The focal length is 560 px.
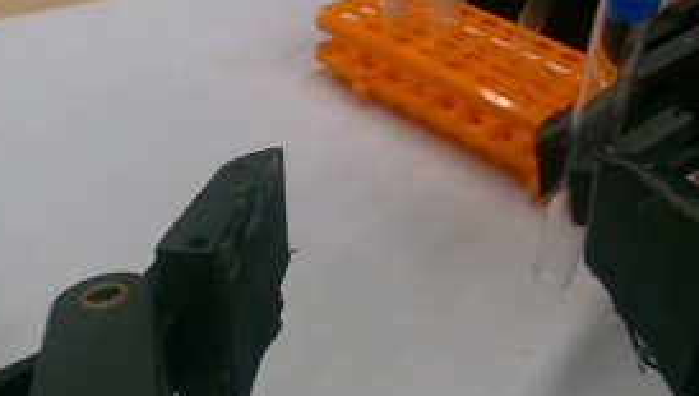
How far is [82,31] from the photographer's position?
406 millimetres

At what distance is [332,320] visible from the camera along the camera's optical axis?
247 millimetres

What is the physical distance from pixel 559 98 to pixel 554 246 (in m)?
0.201

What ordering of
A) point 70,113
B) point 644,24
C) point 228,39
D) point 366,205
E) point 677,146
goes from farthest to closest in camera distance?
point 228,39 → point 70,113 → point 366,205 → point 677,146 → point 644,24

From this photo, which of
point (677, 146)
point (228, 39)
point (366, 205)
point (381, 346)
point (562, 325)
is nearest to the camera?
point (677, 146)

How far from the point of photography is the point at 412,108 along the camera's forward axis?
14.32 inches

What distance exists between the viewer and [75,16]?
422mm

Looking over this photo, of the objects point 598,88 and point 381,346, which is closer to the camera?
point 598,88

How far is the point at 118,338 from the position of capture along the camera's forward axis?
67 mm

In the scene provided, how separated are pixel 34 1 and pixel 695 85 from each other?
49.8 cm

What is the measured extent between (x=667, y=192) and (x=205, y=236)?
0.067 meters

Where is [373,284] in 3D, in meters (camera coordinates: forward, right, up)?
(0.266, 0.012, -0.041)

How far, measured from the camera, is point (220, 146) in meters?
0.328

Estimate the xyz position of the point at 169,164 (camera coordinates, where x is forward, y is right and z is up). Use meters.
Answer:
(0.310, -0.098, 0.018)

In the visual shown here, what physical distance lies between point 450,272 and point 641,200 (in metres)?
0.200

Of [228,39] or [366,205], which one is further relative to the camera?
[228,39]

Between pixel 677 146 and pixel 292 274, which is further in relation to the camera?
pixel 292 274

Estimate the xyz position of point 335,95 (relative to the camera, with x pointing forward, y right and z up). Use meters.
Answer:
(0.391, -0.009, 0.072)

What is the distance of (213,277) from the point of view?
0.076m

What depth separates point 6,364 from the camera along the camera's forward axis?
211 millimetres

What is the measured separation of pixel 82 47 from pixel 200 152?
0.143 metres

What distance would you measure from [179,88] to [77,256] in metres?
0.153

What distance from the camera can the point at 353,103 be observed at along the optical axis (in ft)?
1.274
